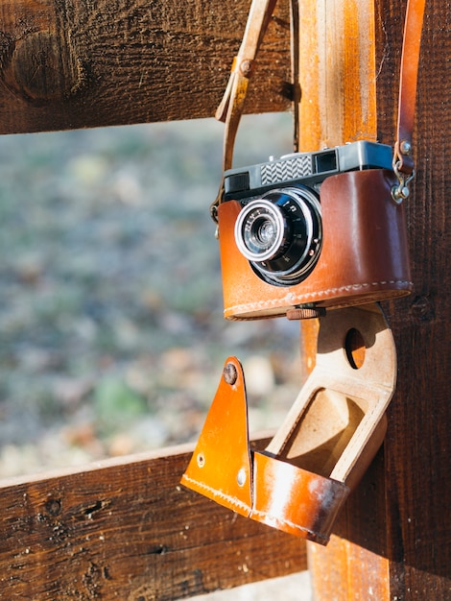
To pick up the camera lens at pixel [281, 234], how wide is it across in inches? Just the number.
2.3
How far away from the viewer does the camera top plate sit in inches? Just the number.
27.7
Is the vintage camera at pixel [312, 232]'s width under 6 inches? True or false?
true
